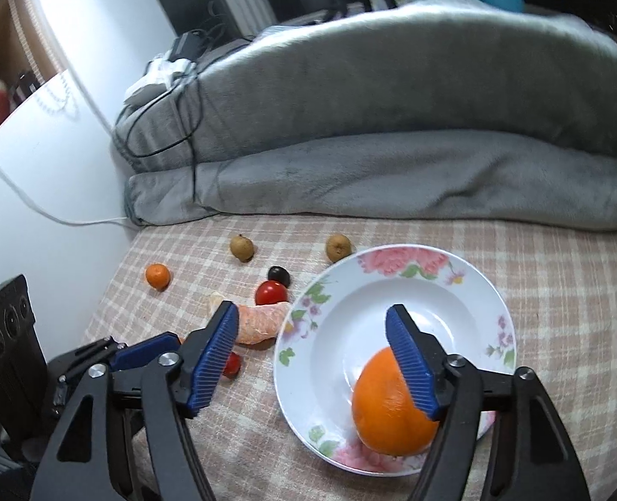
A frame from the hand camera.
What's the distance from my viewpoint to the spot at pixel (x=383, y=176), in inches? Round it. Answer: 10 in.
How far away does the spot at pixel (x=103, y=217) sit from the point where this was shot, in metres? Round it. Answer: 0.41 m.
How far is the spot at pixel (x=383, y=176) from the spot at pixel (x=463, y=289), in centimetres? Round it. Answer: 14 cm.
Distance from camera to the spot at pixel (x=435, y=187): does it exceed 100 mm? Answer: Yes.
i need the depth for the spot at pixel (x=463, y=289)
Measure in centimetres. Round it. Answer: 18 cm.
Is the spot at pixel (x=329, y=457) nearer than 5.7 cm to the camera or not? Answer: No.
